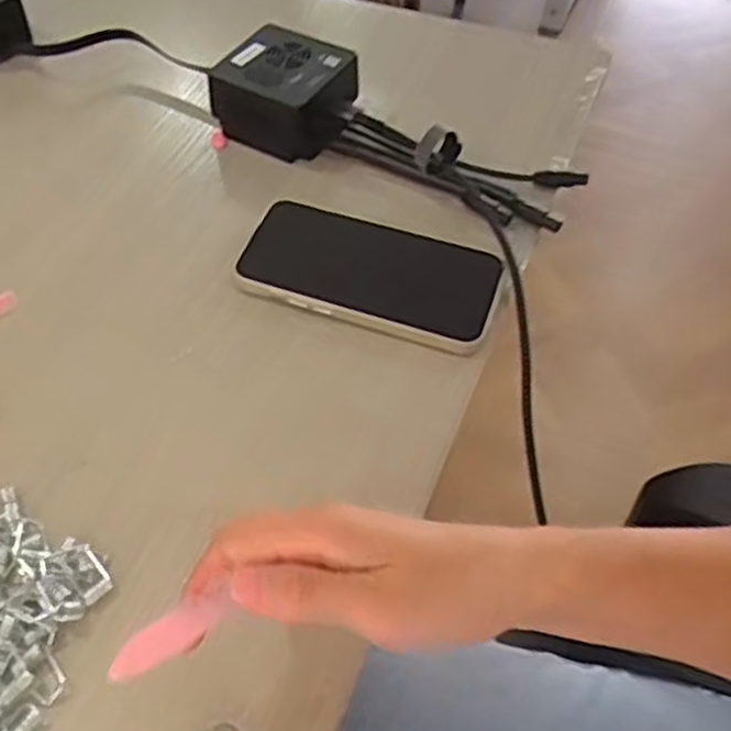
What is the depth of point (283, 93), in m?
0.524
